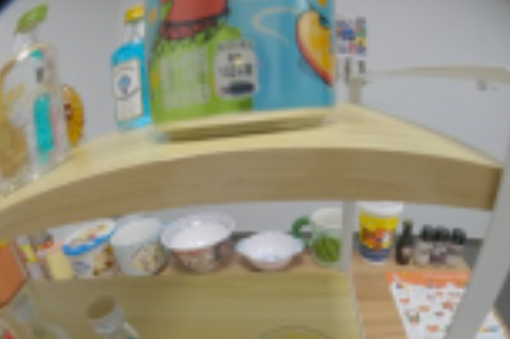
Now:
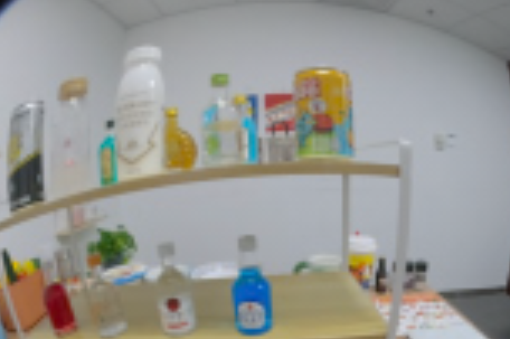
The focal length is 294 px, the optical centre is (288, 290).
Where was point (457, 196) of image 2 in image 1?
[498, 141]
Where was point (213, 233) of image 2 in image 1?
hidden
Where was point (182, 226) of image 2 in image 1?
hidden
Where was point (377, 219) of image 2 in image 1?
hidden
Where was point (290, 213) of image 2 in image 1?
hidden
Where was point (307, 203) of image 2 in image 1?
hidden
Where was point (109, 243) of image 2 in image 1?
hidden
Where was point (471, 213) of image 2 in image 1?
out of view
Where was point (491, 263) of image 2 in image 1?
out of view
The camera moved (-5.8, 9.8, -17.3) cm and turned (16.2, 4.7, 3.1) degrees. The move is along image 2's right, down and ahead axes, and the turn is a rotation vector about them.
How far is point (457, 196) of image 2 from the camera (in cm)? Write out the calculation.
Match in image 1: (498, 141)
Lens distortion: too large to triangulate
Depth by eye ≈ 207.5 cm
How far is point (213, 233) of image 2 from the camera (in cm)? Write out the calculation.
Match in image 1: hidden, so can't triangulate
Depth by eye ≈ 204.4 cm
